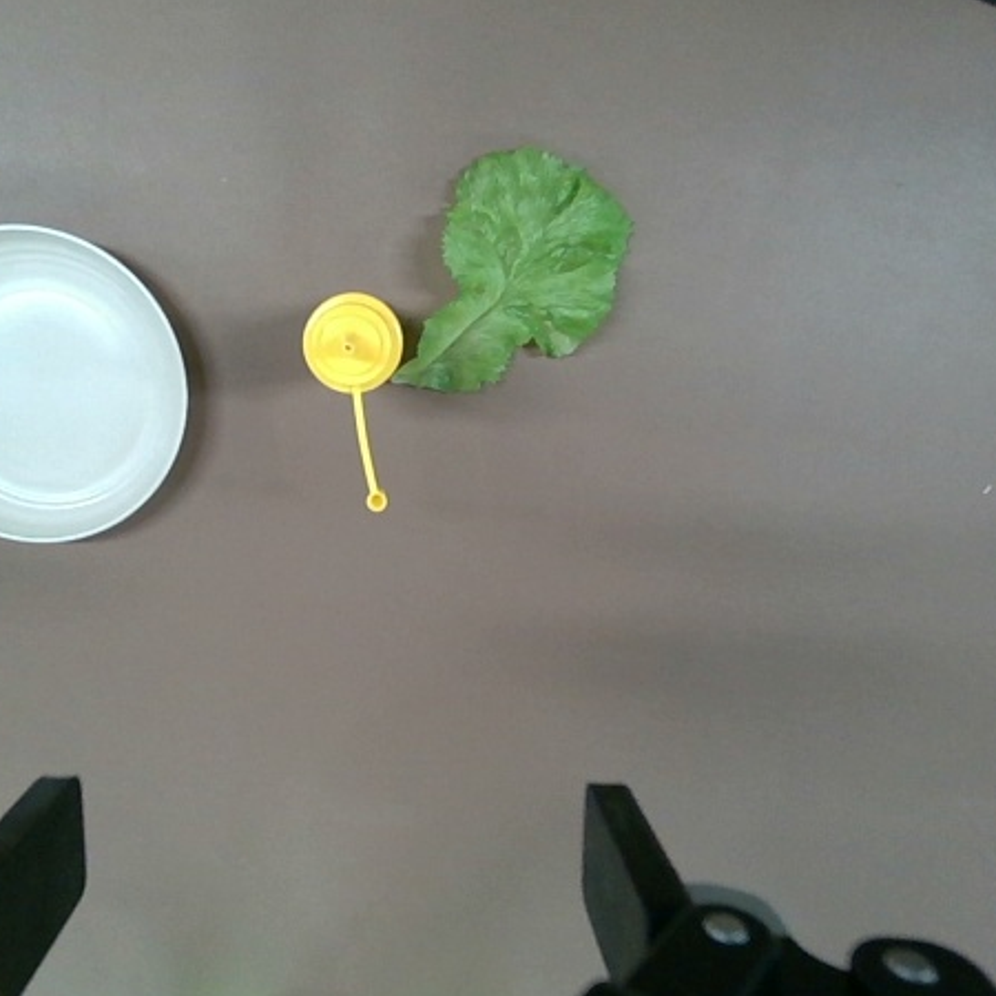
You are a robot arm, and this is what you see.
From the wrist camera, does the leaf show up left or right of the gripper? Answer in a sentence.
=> In the photo, the leaf is found to the right of the gripper.
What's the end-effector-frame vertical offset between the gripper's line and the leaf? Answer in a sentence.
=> For the arm to point straight at the leaf, its up/down shift in the gripper's own frame is 0.174 metres up.
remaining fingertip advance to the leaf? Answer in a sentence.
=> For the fingertips to be even with the leaf, the arm must advance 0.378 metres.
